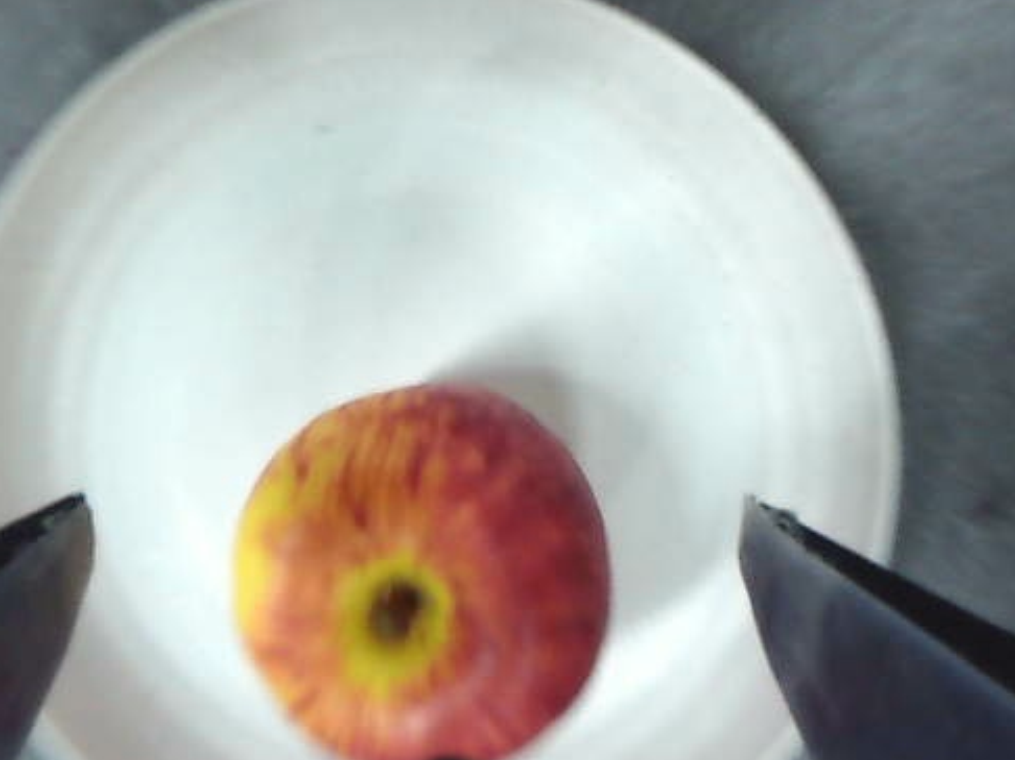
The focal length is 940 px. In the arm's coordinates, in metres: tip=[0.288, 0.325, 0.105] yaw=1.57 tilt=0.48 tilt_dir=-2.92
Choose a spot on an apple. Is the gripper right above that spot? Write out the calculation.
Apple: pixel (425, 573)
Spot straight below the gripper: (451, 508)
Offset right in the picture ≈ -0.005 m
Offset up in the picture ≈ -0.011 m
Picture right, in the arm's axes = (cos(yaw), sin(yaw)) = (cos(1.57), sin(1.57)) = (0.001, 1.000)
Picture up, in the arm's axes = (-sin(yaw), cos(yaw)) = (-1.000, 0.001)
Move = offset right × picture right + offset up × picture up = -0.005 × (0.001, 1.000) + (-0.011) × (-1.000, 0.001) = (0.011, -0.005) m
Goal = tip + move = (0.288, 0.325) + (0.011, -0.005) = (0.299, 0.320) m
Distance to move = √(0.011² + (-0.005)²) = 0.012 m
Lined up (within 0.02 m)? 0.012 < 0.02, so yes
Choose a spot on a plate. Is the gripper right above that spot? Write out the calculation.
Plate: pixel (379, 155)
Spot straight below the gripper: (451, 508)
Offset right in the picture ≈ -0.023 m
Offset up in the picture ≈ 0.076 m
Picture right, in the arm's axes = (cos(yaw), sin(yaw)) = (cos(1.57), sin(1.57)) = (0.001, 1.000)
Picture up, in the arm's axes = (-sin(yaw), cos(yaw)) = (-1.000, 0.001)
Move = offset right × picture right + offset up × picture up = -0.023 × (0.001, 1.000) + 0.076 × (-1.000, 0.001) = (-0.076, -0.023) m
Goal = tip + move = (0.288, 0.325) + (-0.076, -0.023) = (0.212, 0.302) m
Distance to move = √((-0.076)² + (-0.023)²) = 0.079 m
Lined up (within 0.02 m)? 0.079 ≥ 0.02, so no
